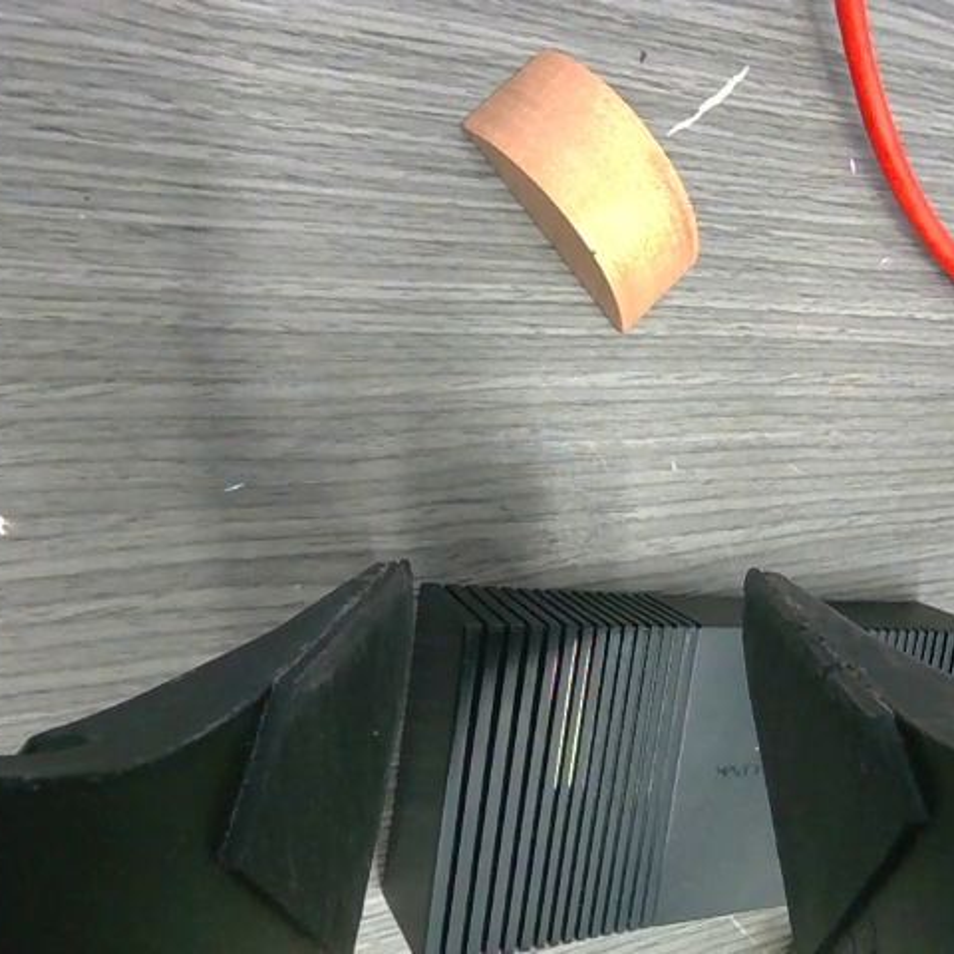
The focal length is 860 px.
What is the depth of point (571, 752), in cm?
16.0
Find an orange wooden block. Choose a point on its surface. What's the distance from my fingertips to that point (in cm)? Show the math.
Where the fingertips would meet: at (575, 586), depth ≈ 14.9 cm
Orange wooden block: at (569, 148), depth ≈ 16.0 cm
Forward = object depth - fingertip depth = 16.0 - 14.9 = 1.1 cm
Right of the fingertips ≈ -0.1 cm
Down from the fingertips ≈ -8.0 cm
Straight-line distance = sqrt(forward^2 + right^2 + down^2) = sqrt(1.1^2 + (-0.1)^2 + (-8.0)^2) = 8.1 cm
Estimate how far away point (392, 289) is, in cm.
16.2
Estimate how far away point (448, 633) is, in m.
0.155
